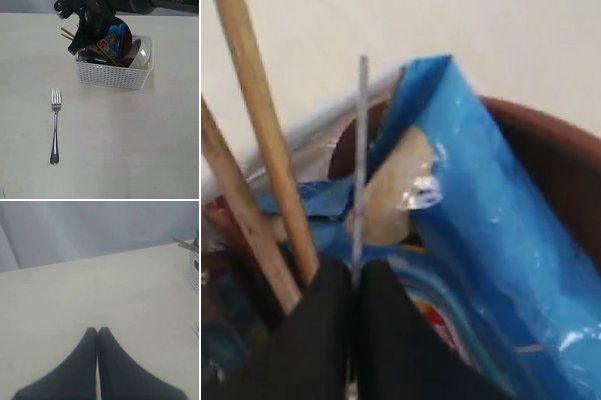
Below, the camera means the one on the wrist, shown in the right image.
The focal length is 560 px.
(1) the depth at the blue chip bag near (510, 253)?
Solution: 0.114 metres.
(2) Estimate how far from the lens point (591, 0) is.
Solution: 0.287 metres.
(3) Could you estimate how far point (555, 273) is from the camera?
Solution: 0.117 metres.
